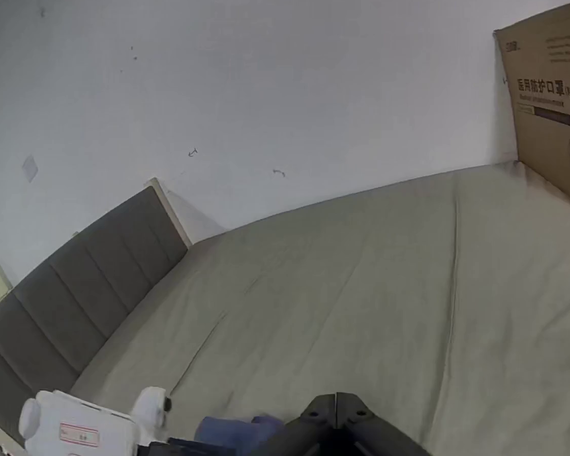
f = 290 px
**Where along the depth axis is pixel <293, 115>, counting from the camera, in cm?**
105

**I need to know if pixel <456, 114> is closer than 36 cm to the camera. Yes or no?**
No

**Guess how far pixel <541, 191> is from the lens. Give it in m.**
0.57

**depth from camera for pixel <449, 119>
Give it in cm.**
88

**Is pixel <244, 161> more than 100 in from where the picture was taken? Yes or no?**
No

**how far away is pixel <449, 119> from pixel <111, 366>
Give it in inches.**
53

